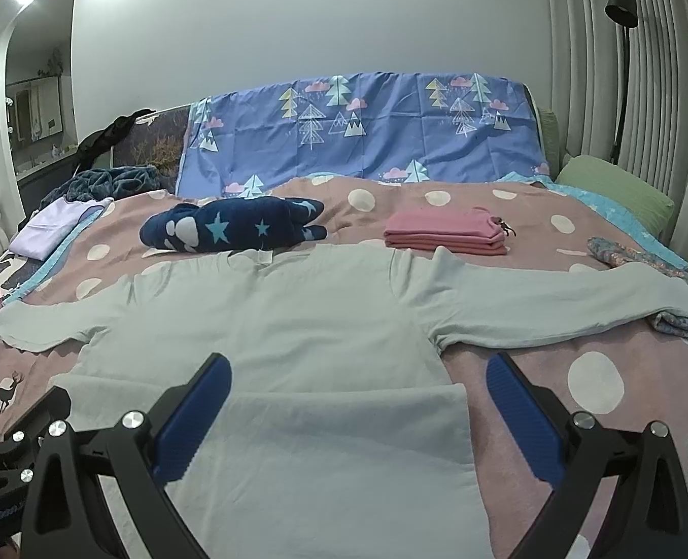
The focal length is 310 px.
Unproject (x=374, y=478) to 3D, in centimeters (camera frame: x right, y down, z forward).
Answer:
(2.1, 15.1, 20.0)

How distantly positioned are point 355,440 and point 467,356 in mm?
133

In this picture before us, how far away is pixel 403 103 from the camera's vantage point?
3.453ft

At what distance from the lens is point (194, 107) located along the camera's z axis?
109.8cm

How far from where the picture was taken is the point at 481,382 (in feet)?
0.833

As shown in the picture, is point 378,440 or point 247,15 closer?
point 378,440

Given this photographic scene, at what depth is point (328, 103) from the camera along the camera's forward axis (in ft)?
3.493

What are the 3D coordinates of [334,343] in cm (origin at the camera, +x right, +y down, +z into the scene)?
(-1.0, 6.6, 32.1)

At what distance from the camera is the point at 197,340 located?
13.24 inches

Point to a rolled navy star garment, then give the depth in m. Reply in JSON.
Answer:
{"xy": [236, 225], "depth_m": 0.511}

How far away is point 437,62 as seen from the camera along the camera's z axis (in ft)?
3.628

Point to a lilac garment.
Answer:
(48,228)

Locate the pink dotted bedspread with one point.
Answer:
(637, 375)

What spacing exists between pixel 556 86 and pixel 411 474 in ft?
5.757

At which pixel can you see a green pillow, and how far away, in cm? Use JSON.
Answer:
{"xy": [616, 187], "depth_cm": 70.2}

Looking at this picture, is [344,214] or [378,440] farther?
[344,214]

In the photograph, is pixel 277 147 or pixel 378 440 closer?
pixel 378 440

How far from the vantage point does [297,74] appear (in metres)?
1.147

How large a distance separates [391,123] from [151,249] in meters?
0.923

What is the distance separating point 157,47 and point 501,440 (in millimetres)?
1911

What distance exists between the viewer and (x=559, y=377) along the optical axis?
0.237 meters
